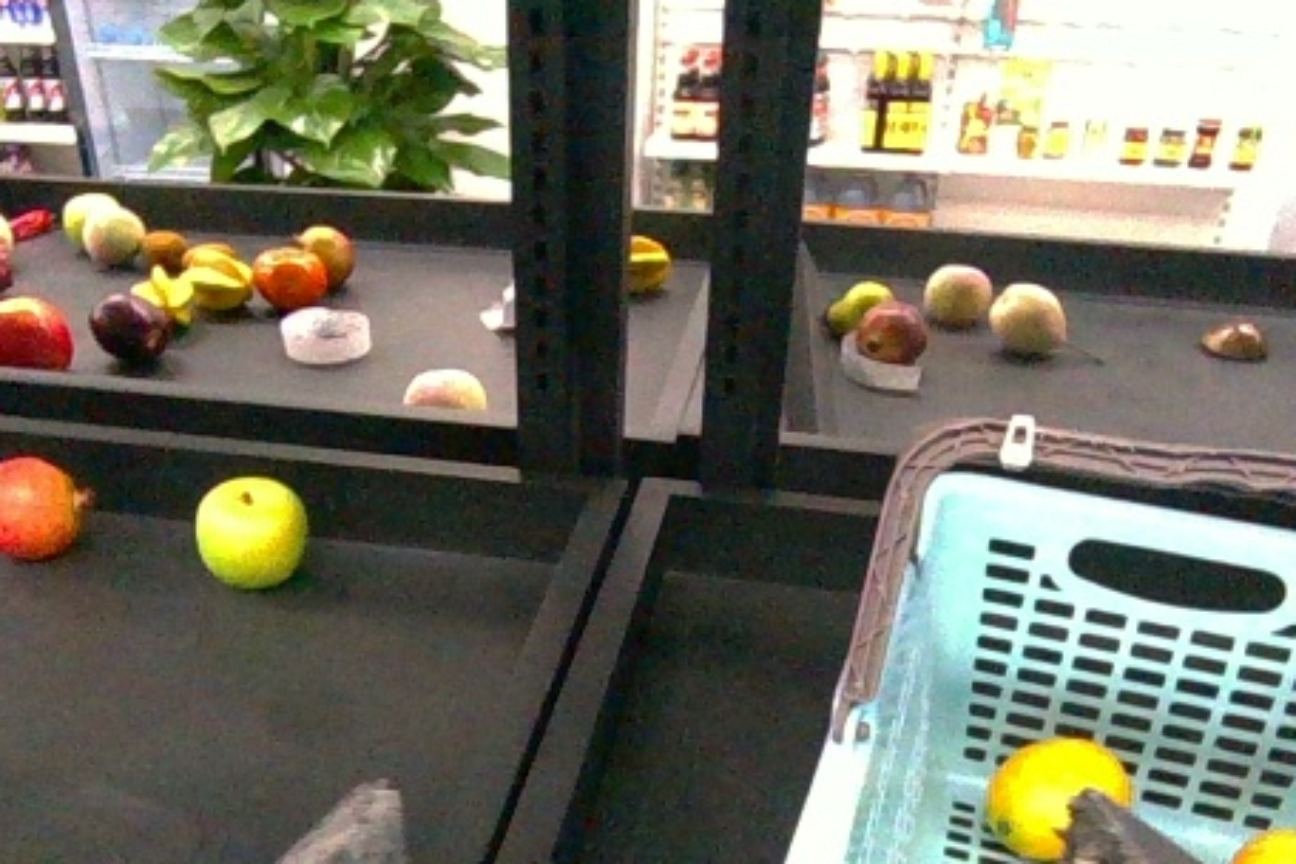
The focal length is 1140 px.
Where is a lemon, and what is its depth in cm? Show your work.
Location: (1033, 788)
Edge pixels: (997, 834), (1109, 751)
Apparent size = sqrt((1109 - 997)**2 + (834 - 751)**2) = 139 px
Actual size ~ 7.9 cm
Distance = focal length * actual size / apparent size = 1140 * 7.9 / 139 = 64.8 cm
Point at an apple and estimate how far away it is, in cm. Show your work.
Location: (251, 518)
Edge pixels: (252, 476), (252, 589)
Apparent size = 589 - 476 = 113 px
Actual size ~ 8.9 cm
Distance = focal length * actual size / apparent size = 1140 * 8.9 / 113 = 89.8 cm
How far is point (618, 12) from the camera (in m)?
0.763
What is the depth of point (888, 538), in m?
0.441
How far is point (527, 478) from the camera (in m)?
0.900
